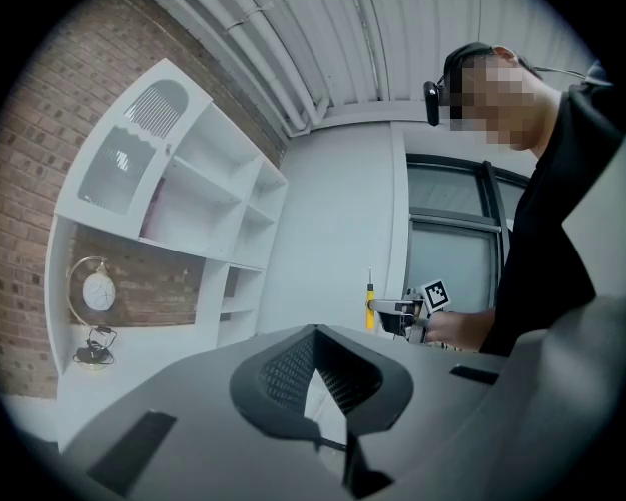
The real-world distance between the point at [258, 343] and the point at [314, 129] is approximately 1863 mm.
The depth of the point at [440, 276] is 959 mm.
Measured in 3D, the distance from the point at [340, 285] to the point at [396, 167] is 958 mm.
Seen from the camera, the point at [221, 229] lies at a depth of 753 mm.
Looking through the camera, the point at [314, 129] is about 1355 mm away.
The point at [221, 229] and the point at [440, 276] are 1552 mm apart.
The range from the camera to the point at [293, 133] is 1222 mm.
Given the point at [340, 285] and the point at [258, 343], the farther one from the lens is the point at [340, 285].
